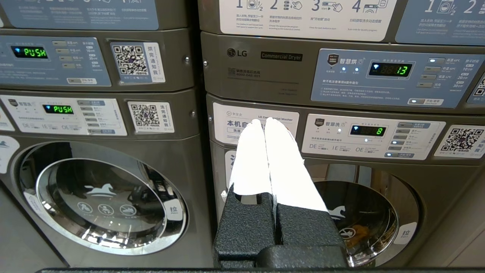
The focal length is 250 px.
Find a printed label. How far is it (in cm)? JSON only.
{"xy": [352, 20], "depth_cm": 40.9}
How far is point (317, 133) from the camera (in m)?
0.55
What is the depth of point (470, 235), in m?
0.70
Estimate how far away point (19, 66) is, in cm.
52.6
